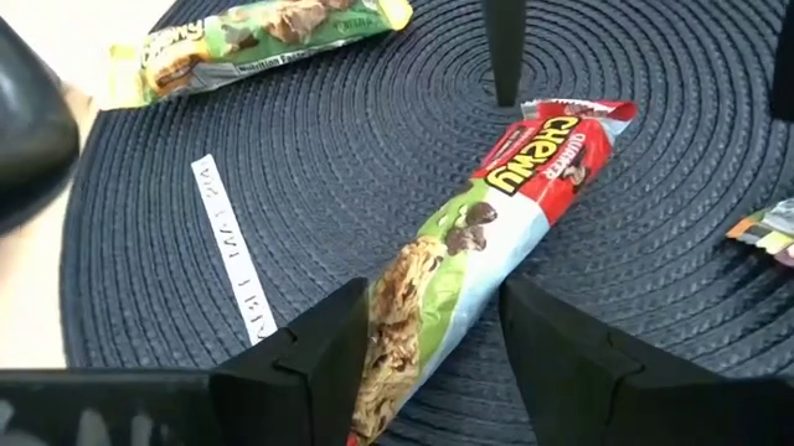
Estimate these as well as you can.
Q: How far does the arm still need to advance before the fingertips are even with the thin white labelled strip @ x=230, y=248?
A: 40 mm
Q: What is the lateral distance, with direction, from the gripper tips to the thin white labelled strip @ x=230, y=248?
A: left: 73 mm
